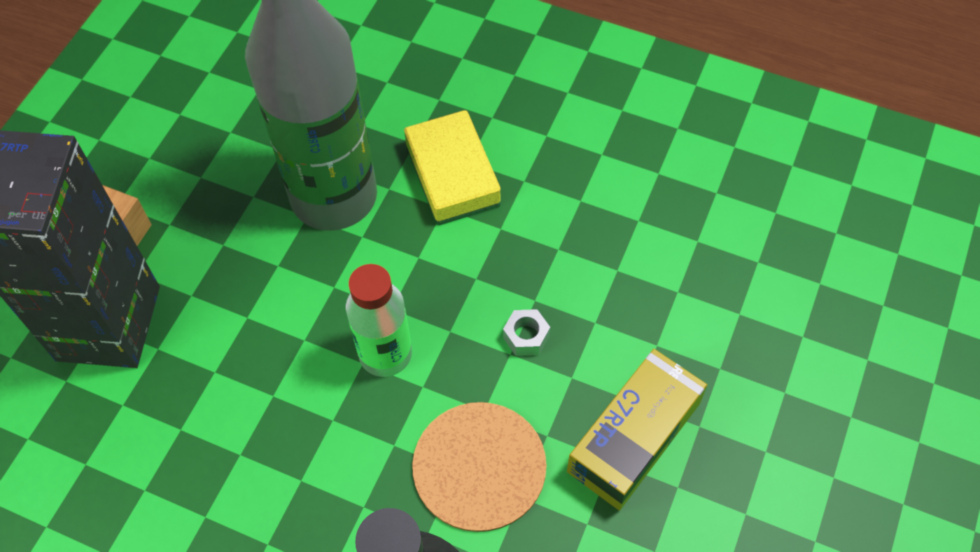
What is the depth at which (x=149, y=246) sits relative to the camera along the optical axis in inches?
36.88

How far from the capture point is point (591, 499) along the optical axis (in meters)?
0.825

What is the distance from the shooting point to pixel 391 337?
2.693 feet

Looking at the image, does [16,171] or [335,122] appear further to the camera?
[335,122]

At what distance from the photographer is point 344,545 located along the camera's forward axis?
81.1 cm

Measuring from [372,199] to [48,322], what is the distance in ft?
0.909

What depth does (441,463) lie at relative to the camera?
83.6 centimetres

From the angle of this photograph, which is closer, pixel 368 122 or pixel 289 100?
pixel 289 100

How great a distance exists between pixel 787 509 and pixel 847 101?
0.390 meters

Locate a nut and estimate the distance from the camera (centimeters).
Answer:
[526,321], 88.8 centimeters

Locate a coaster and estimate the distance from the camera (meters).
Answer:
[479,466], 0.834 meters

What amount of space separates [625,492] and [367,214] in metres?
0.329

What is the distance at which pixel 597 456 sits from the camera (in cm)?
80.1

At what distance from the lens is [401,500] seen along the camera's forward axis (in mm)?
827

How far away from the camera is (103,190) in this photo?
2.585 feet

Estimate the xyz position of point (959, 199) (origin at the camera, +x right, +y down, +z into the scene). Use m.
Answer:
(0.401, -0.065, 0.949)

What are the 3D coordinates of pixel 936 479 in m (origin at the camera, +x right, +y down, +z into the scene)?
(0.333, 0.152, 0.829)

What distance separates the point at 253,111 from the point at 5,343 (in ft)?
0.953
